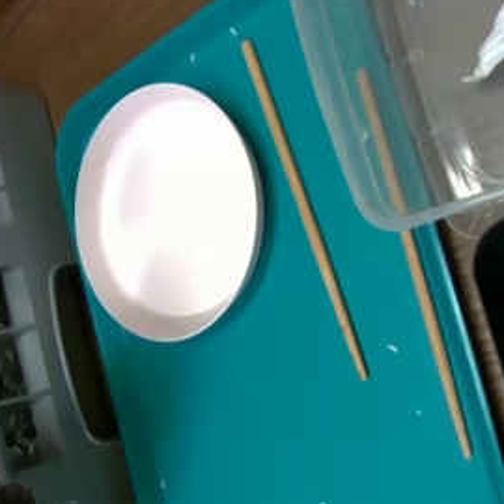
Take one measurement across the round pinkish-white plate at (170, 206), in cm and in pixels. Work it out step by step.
Physical span ≈ 18.6 cm
Opposite edges: (168, 84), (168, 340)
Apparent span = 340 − 84 = 256 px
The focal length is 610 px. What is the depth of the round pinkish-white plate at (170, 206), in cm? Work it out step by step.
Distance from the camera = focal length × physical span / apparent span = 610 × 18.6 / 256 = 44.3 cm
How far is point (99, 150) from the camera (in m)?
0.478
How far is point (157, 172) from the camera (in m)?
0.467
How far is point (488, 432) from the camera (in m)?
0.336
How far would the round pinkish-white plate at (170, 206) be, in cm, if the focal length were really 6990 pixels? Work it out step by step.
Distance from the camera = focal length × physical span / apparent span = 6990 × 18.6 / 256 = 507.9 cm
